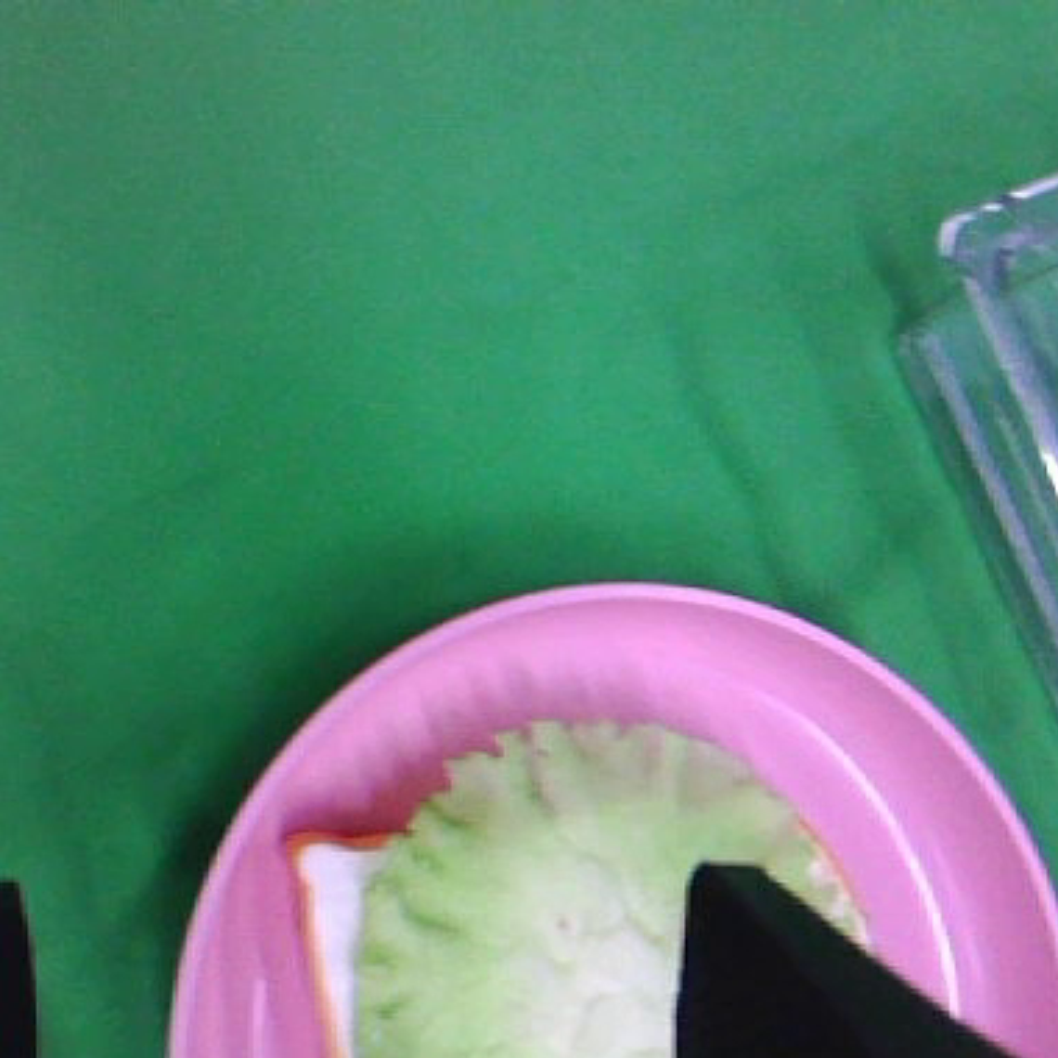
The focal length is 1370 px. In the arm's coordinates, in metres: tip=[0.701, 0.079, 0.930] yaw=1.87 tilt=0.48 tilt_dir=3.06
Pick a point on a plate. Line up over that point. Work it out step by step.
Plate: pixel (906, 808)
Going straight down, the gripper lands at: (164, 807)
Offset right in the image ≈ 0.176 m
Offset up in the image ≈ 0.002 m
Image right, in the arm's axes = (cos(yaw), sin(yaw)) = (cos(1.87), sin(1.87)) = (-0.295, 0.956)
Image up, in the arm's axes = (-sin(yaw), cos(yaw)) = (-0.956, -0.295)
Move = offset right · image right + offset up · image up = 0.176 · (-0.295, 0.956) + 0.002 · (-0.956, -0.295) = (-0.054, 0.168) m
Goal = tip + move = (0.701, 0.079) + (-0.054, 0.168) = (0.647, 0.247) m
Distance to move = √((-0.054)² + 0.168²) = 0.176 m
Lined up to begin with (within 0.02 m)? 0.176 ≥ 0.02, so no
